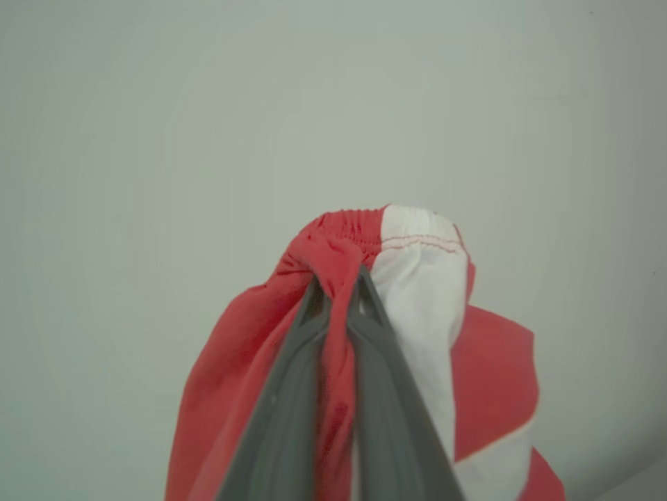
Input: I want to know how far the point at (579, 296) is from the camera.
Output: about 508mm
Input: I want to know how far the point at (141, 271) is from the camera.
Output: about 367mm
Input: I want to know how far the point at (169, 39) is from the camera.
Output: about 395mm
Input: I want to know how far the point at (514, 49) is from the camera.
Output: about 487mm
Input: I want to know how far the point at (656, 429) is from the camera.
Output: about 570mm
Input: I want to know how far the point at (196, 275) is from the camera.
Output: about 381mm
